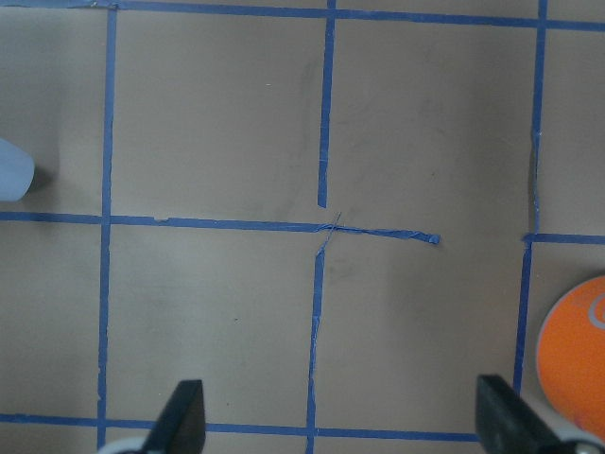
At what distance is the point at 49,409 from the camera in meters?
0.512

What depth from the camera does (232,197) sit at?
0.501 metres

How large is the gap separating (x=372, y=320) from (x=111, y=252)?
0.311 meters

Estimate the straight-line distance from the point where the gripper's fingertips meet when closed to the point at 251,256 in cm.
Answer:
35.3

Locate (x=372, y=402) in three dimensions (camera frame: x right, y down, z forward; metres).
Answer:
(0.080, 0.204, 0.512)

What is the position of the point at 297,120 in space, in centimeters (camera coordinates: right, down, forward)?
(-0.8, -12.0, 49.7)

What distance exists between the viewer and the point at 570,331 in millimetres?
457

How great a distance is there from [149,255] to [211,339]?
0.119 metres

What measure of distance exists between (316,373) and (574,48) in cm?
47.1

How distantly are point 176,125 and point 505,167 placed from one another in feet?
1.233

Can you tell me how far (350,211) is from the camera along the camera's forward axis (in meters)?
0.502

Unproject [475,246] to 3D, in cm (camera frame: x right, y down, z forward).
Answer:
(19.6, 2.2, 50.4)

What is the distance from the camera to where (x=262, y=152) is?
49.9cm

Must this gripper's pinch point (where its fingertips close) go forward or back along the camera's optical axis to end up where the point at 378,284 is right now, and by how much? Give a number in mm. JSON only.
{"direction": "forward", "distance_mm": 346}

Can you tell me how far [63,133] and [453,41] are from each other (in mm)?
451

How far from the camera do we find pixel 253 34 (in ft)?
1.612

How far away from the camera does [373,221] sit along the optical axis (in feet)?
1.649

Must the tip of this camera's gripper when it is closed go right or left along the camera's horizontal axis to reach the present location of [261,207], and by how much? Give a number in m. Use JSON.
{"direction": "left", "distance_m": 0.061}

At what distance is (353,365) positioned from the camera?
0.510m

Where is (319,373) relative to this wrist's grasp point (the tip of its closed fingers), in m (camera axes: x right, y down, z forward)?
(0.006, 0.112, 0.350)

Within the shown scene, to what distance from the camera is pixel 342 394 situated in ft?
1.679

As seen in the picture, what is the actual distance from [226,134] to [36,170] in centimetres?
22.1
